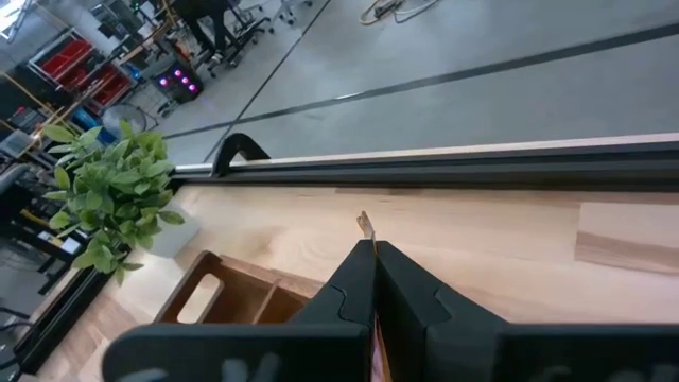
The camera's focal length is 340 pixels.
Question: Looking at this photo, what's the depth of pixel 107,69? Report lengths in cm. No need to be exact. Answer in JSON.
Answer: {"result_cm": 381}

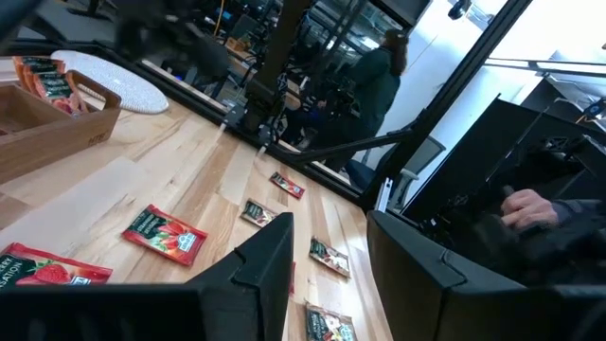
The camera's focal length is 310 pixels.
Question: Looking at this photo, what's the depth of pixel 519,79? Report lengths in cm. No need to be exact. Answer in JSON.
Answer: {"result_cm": 316}

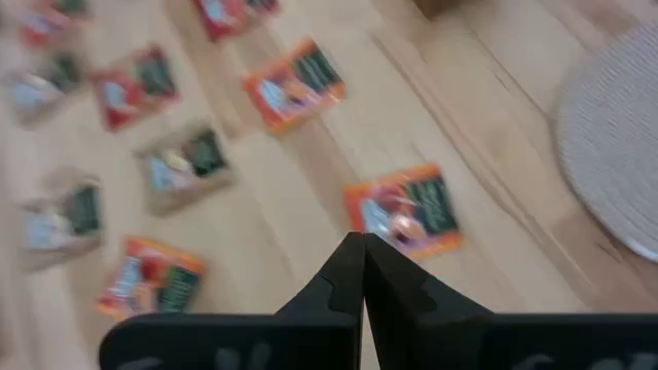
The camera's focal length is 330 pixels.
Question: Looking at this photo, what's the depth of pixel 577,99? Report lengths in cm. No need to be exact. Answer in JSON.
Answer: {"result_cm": 25}

